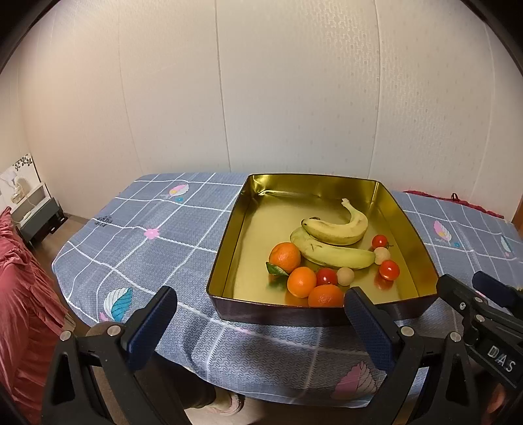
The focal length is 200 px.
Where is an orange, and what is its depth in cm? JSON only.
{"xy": [300, 282], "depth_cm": 21.9}
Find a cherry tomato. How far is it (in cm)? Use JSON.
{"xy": [380, 239], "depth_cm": 27.1}
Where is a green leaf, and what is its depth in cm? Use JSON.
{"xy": [273, 269], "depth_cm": 24.2}
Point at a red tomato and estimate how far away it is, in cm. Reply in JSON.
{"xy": [389, 270], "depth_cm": 22.6}
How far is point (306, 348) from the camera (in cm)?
18.3
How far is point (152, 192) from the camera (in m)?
0.483
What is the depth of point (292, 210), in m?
0.378
